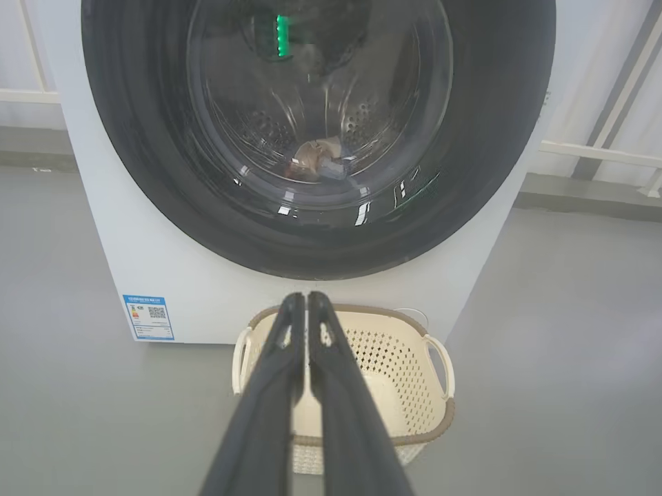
In the real scene, the surface at (148,198) and the surface at (18,130) are separated by 124.0cm, point to point.
The depth at the surface at (148,198) is 42.8cm.
From the camera's viewpoint, the closer of the surface at (112,311) and the surface at (197,250) is the surface at (197,250).
Of the two, the surface at (18,130) and the surface at (600,156), the one nearest the camera is the surface at (18,130).
The surface at (40,58) has a depth from the camera of 99.6cm.
The photo places the surface at (168,429) at a depth of 50.4cm.
distance from the surface at (600,156) to the surface at (40,58) is roughly 209.9cm
